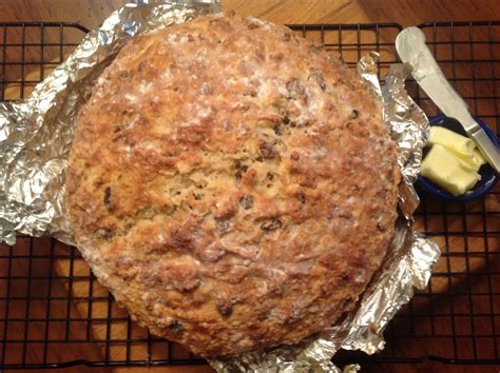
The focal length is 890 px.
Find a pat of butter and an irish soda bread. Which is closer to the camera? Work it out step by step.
Pat of butter: pixel (448, 171), depth ≈ 64.8 cm
Irish soda bread: pixel (231, 183), depth ≈ 56.9 cm
Depths: 56.9 < 64.8
Closer to the camera: irish soda bread
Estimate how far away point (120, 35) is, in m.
0.649
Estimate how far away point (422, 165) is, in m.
0.658
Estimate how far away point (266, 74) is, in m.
0.582
